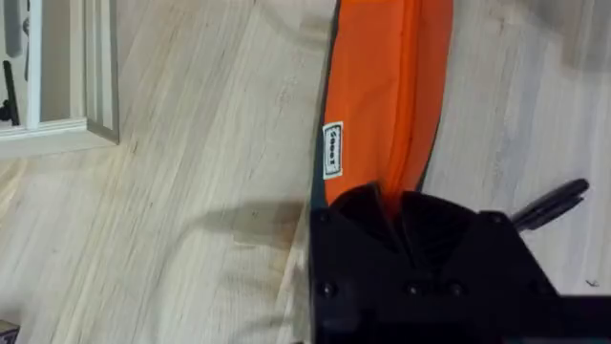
(1) Where along the depth axis is the spot at (136, 90), counting from the camera?
Solution: 29.6cm
(2) Between the spot at (407, 71) and the spot at (417, 60), how far is it?
Solution: 1.1cm
(3) Let me know the depth of the spot at (321, 114).
Solution: 28.1cm
(4) The spot at (245, 330) and the spot at (378, 180): which of them is farther from the lens?
Solution: the spot at (245, 330)
(5) how far away is the spot at (417, 60) from the camera in this shot
Solution: 20.2cm
